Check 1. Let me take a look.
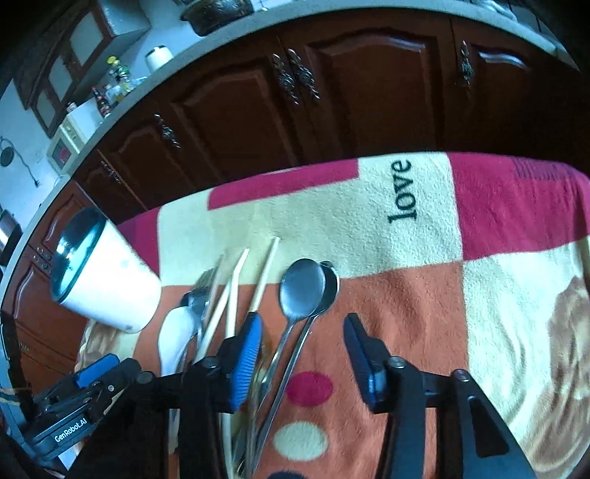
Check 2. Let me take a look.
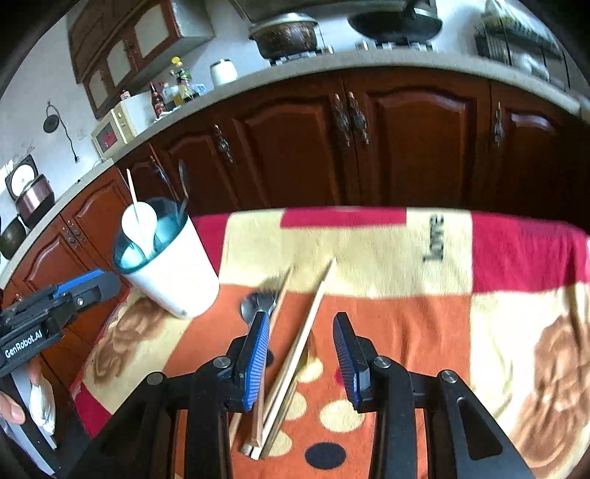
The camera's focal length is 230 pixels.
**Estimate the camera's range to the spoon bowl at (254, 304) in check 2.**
10.4 inches

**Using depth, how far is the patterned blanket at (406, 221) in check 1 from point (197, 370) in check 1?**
6.9 inches

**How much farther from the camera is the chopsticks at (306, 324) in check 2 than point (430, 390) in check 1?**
6.4 inches

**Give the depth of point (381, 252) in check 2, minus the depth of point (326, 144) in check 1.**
-12.1 inches

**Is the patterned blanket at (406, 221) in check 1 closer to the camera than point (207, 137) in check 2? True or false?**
true

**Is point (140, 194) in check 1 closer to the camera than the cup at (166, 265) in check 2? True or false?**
false

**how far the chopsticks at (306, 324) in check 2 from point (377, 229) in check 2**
5.3 inches

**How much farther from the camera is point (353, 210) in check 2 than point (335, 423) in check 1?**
5.8 inches

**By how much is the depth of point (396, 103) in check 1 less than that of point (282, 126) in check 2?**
6.4 inches

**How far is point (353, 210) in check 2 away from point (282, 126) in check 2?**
18.1 inches

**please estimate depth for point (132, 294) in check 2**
14.6 inches

